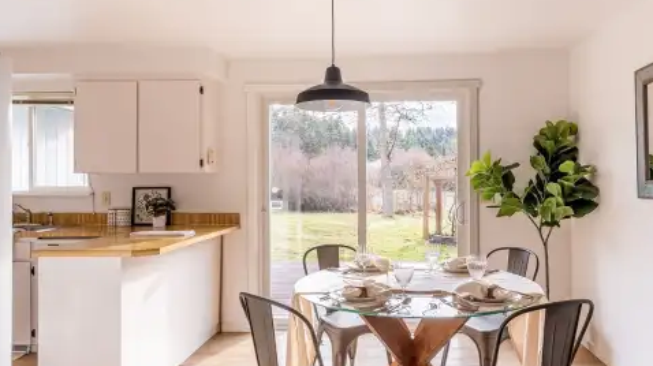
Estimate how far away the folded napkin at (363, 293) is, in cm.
213.5
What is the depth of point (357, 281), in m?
2.494
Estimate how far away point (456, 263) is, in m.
2.775
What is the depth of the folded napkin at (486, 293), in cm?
213.7
